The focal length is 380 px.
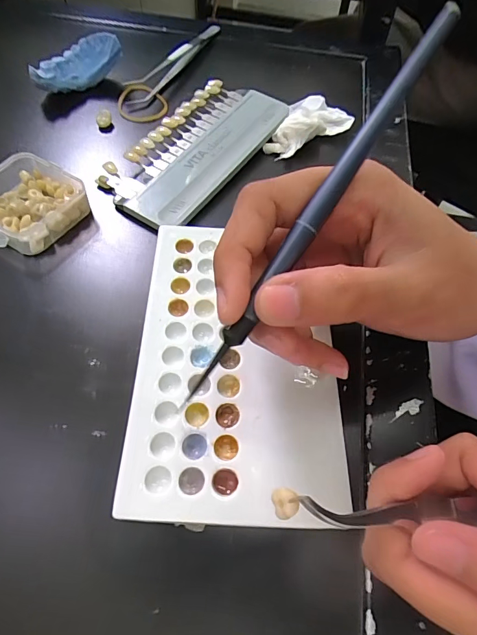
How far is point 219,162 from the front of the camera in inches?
10.17

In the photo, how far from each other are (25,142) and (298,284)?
63.8 centimetres

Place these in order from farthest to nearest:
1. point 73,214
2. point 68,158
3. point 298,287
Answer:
1. point 68,158
2. point 73,214
3. point 298,287

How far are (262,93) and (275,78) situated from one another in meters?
0.101

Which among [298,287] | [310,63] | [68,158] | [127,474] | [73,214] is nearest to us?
[298,287]

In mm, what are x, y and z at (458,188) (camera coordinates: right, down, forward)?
(382, -224, 670)

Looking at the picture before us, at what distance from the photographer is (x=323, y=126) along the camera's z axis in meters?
0.277

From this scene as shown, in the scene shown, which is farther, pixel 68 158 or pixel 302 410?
pixel 68 158

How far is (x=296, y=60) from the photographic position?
1.171ft

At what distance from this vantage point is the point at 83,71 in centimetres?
29.6

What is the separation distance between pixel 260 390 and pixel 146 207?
0.135m

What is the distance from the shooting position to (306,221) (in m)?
0.127

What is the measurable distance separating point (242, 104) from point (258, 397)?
22.8cm

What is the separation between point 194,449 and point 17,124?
24.15 inches

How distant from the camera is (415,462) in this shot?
0.124 m

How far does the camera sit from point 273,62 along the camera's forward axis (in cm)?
35.6

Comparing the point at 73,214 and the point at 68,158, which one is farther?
the point at 68,158

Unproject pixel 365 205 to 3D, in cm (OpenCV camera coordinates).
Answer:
(4.5, -4.0, 13.5)

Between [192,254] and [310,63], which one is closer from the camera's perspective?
[192,254]

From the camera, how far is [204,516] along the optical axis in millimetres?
146

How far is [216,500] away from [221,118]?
0.255 meters

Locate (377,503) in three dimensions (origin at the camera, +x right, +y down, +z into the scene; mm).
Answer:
(45, 60, 122)

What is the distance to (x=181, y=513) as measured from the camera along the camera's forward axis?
146 mm
